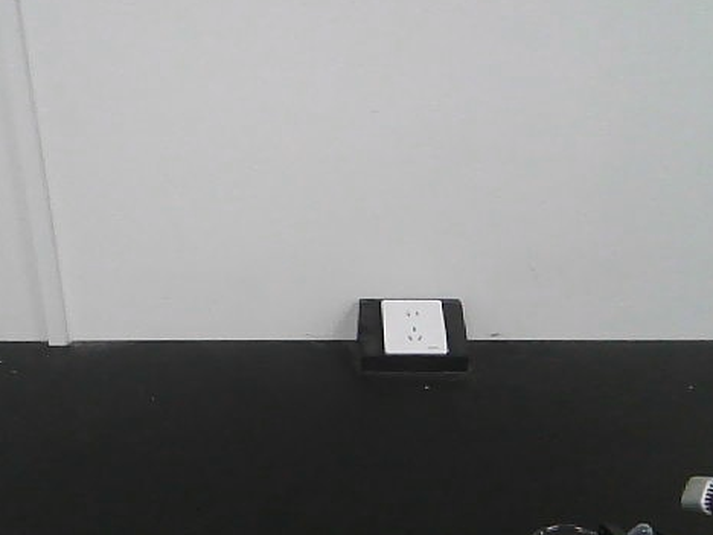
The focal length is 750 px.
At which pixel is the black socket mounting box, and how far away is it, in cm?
(393, 334), 102.5 cm
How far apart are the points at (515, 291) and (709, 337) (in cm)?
30.2
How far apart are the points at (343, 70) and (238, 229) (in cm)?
25.3
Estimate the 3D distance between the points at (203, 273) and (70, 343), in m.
0.224
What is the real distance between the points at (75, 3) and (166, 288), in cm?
38.6
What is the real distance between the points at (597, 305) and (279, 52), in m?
0.579
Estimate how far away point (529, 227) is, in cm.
103.5
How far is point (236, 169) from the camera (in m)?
0.999
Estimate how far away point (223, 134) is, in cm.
97.8
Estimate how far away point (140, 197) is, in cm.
100.9
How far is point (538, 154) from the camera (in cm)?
99.6
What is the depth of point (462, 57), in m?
0.943
